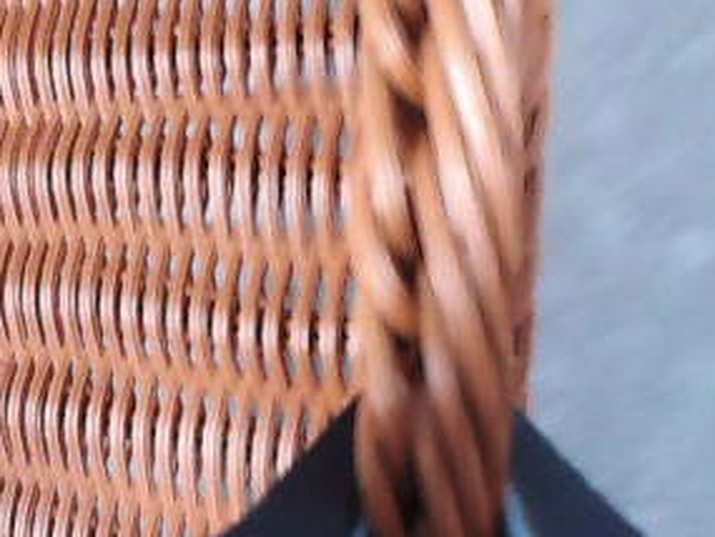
How far is pixel (387, 84) from me, looking through this camera?
Answer:
9.0 cm
Estimate the real-world distance between the wicker basket seen at (440, 99) and pixel (457, 510).
Answer:
3.4 cm
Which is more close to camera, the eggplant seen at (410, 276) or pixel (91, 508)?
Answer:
not in frame
